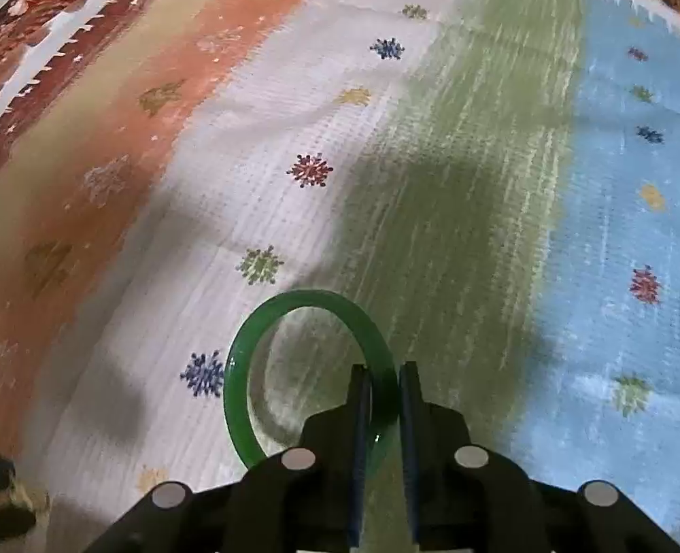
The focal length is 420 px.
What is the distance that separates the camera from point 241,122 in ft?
0.786

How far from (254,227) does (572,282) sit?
0.162 m

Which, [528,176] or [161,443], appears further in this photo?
[528,176]

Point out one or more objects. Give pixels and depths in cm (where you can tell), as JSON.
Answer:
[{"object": "green bangle", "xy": [244, 375]}, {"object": "striped cloth", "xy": [625, 178], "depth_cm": 20.4}]

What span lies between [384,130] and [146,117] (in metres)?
0.163

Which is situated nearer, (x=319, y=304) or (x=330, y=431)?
(x=330, y=431)

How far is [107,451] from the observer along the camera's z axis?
0.552ft

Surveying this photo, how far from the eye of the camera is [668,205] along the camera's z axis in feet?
0.638

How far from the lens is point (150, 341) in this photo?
0.622 ft

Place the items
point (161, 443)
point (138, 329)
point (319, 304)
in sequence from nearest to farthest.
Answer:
1. point (319, 304)
2. point (161, 443)
3. point (138, 329)

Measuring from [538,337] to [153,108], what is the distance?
0.277m

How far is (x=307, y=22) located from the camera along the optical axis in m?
0.277

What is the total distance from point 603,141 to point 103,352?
0.314 metres

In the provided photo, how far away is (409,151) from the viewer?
0.222 meters

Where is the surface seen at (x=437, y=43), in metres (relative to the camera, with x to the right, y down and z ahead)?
(0.066, -0.167, 0.259)

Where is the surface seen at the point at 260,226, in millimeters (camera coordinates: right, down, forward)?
(-41, -25, 210)

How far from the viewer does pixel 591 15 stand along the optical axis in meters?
0.273

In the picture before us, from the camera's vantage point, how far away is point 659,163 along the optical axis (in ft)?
0.679
